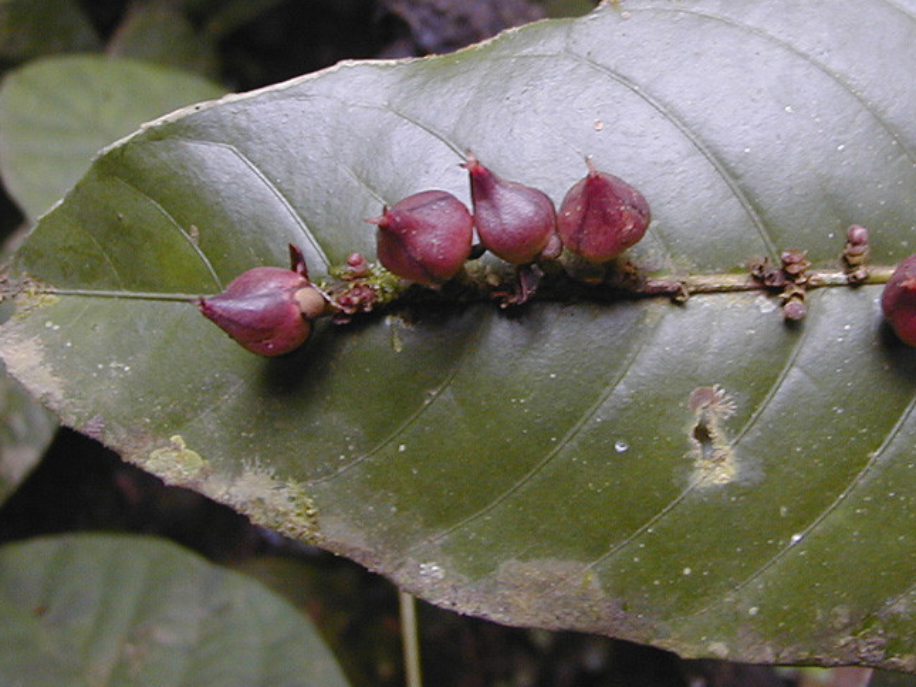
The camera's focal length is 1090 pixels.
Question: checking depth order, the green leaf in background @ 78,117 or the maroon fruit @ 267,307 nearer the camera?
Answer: the maroon fruit

